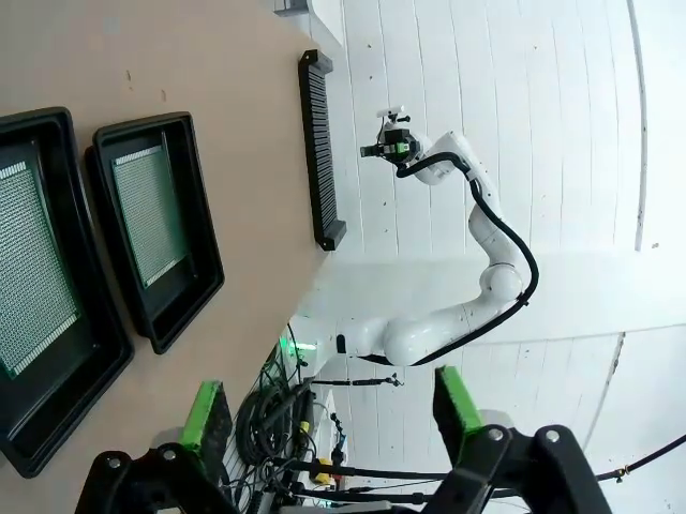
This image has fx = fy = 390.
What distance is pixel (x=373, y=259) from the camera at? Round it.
Maybe 222 centimeters.
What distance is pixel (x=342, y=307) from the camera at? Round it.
Maybe 228 centimeters.
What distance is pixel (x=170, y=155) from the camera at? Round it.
Maybe 35 centimeters.
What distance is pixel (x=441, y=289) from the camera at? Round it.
Maybe 216 centimeters.
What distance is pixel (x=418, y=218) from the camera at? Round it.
Maybe 211 centimeters.
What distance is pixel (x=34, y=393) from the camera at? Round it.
Maybe 19 centimeters.
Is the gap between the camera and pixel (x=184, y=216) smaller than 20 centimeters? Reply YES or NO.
NO
